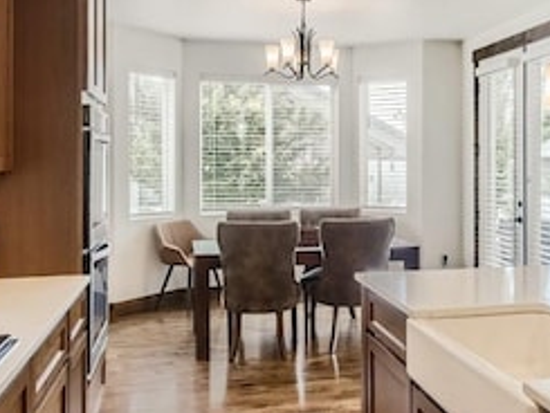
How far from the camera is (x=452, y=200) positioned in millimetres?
6790

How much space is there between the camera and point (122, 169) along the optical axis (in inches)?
248

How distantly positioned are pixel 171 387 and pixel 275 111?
3.68 metres

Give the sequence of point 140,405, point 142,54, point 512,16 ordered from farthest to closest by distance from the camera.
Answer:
1. point 142,54
2. point 512,16
3. point 140,405

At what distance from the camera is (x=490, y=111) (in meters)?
6.08

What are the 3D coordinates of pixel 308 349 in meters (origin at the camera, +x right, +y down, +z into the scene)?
(0.29, 1.07, 4.95)

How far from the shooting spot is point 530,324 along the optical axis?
6.97 ft

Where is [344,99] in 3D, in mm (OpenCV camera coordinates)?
(815, -1215, 7145)

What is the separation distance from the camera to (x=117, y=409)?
390 cm

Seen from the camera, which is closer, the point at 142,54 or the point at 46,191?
the point at 46,191

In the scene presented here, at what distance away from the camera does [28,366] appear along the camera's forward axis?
198 centimetres

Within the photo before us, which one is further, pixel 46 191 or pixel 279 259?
pixel 279 259

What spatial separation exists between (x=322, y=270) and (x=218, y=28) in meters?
2.74

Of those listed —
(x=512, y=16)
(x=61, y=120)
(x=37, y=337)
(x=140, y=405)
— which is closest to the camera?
(x=37, y=337)

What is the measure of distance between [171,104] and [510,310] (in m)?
5.21

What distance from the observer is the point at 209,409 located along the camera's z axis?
381 centimetres

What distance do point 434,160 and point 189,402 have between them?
154 inches

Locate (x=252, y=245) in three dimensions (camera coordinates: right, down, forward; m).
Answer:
(-0.13, 0.26, 4.58)

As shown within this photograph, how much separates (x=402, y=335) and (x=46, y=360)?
1.18m

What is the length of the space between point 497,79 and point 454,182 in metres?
1.31

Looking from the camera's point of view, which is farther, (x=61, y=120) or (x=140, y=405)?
(x=140, y=405)

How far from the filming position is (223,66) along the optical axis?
694cm

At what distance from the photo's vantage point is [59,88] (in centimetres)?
287
